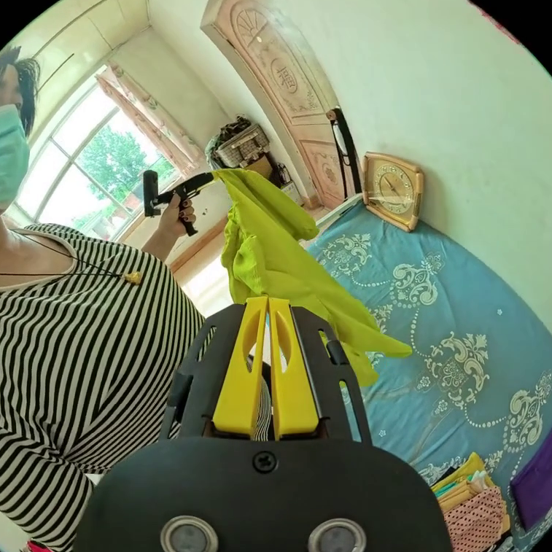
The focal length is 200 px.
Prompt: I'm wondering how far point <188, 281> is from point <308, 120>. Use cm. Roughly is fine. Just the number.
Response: 261

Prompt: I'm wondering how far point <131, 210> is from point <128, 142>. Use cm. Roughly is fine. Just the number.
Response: 111

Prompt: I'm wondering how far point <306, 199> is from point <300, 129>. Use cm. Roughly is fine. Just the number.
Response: 93

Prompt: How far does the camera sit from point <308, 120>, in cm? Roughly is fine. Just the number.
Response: 139

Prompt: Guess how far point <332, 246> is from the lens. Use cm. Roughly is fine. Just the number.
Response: 113

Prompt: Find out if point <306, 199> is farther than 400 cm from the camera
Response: No.

